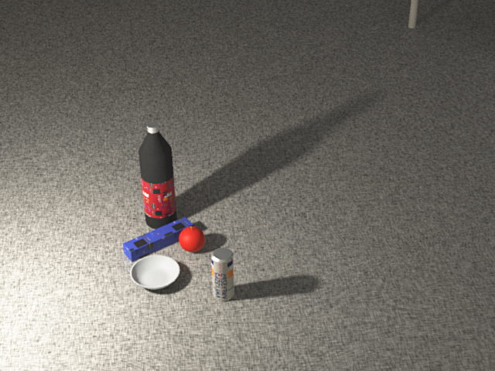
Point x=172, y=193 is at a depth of 2.2 meters.
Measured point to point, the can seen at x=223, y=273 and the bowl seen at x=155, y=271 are 0.2 meters apart.
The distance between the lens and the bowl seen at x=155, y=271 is 2.1 meters.
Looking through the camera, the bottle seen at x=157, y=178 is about 2.2 meters away.
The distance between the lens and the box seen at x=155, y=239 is 2.2 meters.
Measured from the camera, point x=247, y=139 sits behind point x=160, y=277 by 0.5 meters.
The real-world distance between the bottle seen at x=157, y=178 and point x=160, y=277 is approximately 0.3 meters.
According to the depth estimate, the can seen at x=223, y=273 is 2.0 meters from the camera.
